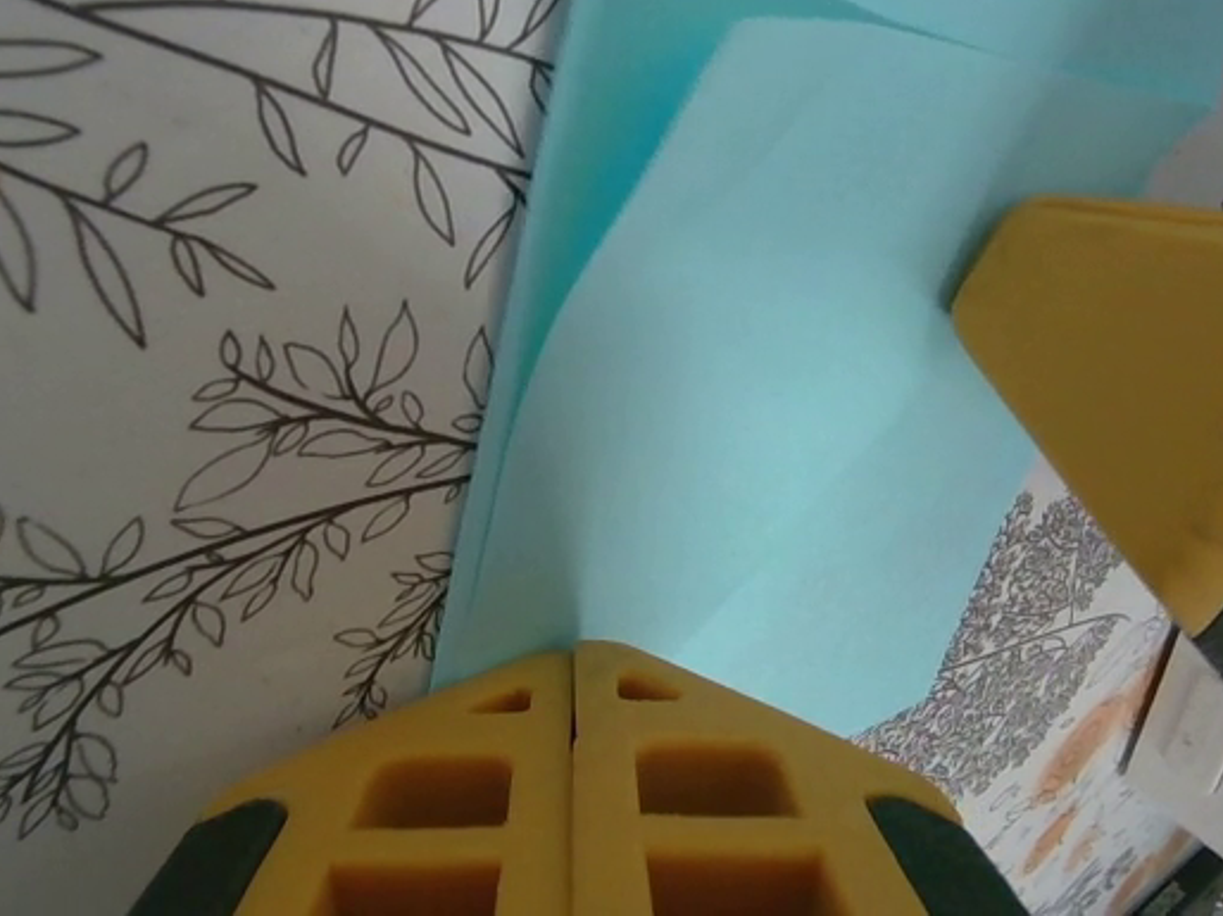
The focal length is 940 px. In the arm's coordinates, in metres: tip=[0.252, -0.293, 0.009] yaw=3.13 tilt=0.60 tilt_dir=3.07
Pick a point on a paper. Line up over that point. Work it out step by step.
Paper: at (803, 324)
Going straight down, the gripper lands at: (564, 684)
Offset right in the picture ≈ 0.028 m
Offset up in the picture ≈ 0.033 m
Picture right, in the arm's axes = (cos(yaw), sin(yaw)) = (cos(3.13), sin(3.13)) = (-1.000, 0.012)
Picture up, in the arm's axes = (-sin(yaw), cos(yaw)) = (-0.012, -1.000)
Move = offset right * picture right + offset up * picture up = 0.028 * (-1.000, 0.012) + 0.033 * (-0.012, -1.000) = (-0.028, -0.033) m
Goal = tip + move = (0.252, -0.293) + (-0.028, -0.033) = (0.224, -0.326) m
Distance to move = sqrt((-0.028)^2 + (-0.033)^2) = 0.043 m
Lined up before moving (within 0.02 m)? 0.043 >= 0.02, so no
